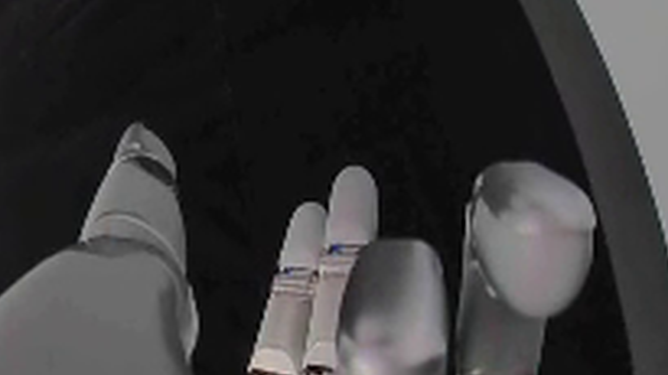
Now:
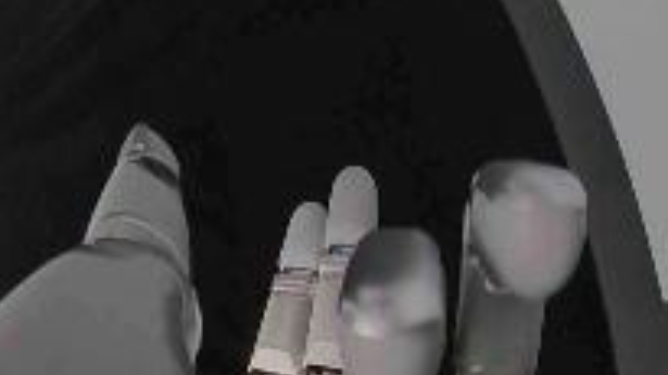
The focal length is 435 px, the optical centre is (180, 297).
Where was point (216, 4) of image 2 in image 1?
[230, 6]
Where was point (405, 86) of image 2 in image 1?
[422, 90]
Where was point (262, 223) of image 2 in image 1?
[267, 223]
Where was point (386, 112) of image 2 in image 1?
[402, 117]
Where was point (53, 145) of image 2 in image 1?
[66, 146]
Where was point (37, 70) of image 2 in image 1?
[50, 70]
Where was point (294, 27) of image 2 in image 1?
[309, 30]
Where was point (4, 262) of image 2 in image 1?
[17, 263]
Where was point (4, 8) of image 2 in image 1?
[16, 8]
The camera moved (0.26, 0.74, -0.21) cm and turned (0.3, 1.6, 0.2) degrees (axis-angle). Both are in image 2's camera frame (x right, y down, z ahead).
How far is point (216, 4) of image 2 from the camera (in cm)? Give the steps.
Same point in image 1: (230, 6)
Lens distortion: too large to triangulate
Depth by eye ≈ 58.2 cm
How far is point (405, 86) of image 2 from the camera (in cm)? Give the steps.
Same point in image 1: (422, 90)
Lens distortion: too large to triangulate
Depth by eye ≈ 41.1 cm
